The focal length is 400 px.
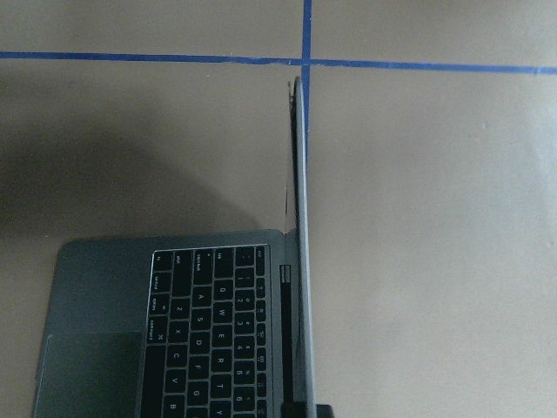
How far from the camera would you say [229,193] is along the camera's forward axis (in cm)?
40.5

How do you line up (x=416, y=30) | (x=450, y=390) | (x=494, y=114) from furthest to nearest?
(x=416, y=30) > (x=494, y=114) > (x=450, y=390)

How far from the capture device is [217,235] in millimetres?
387

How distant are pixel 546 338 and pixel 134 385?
35.6 cm

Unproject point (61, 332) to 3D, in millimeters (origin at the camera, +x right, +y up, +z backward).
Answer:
(-191, -106, -355)

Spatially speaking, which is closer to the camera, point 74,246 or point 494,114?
point 74,246

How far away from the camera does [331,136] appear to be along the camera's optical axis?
42.8 cm

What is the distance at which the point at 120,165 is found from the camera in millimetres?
417

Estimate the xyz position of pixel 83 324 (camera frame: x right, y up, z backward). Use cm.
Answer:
(-17.3, -10.0, -35.7)

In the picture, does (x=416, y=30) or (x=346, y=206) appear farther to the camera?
(x=416, y=30)

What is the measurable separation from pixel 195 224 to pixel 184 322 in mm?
94

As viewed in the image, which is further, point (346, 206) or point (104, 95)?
point (104, 95)

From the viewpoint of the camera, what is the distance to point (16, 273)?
37.6cm

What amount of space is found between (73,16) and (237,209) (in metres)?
0.33

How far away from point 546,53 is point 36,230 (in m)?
0.59

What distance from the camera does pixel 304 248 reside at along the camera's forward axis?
142 mm

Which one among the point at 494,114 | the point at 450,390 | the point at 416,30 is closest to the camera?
the point at 450,390

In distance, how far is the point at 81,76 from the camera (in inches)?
18.09

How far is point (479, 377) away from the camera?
0.34 m

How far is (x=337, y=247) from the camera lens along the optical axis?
383 millimetres

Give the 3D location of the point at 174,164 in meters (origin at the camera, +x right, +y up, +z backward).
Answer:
(-0.108, 0.049, -0.418)

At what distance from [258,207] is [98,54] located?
0.887 feet

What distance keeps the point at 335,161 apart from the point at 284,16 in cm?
20.4
